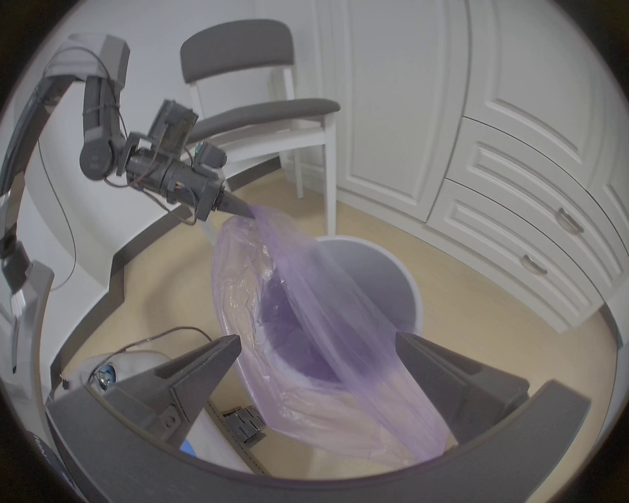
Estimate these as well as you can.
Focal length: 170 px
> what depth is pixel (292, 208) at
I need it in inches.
30.9
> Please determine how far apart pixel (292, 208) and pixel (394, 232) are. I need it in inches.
18.3
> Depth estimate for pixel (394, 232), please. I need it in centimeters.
63.3
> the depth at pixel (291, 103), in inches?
10.0
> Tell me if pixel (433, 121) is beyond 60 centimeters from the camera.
no
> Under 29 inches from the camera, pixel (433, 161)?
yes
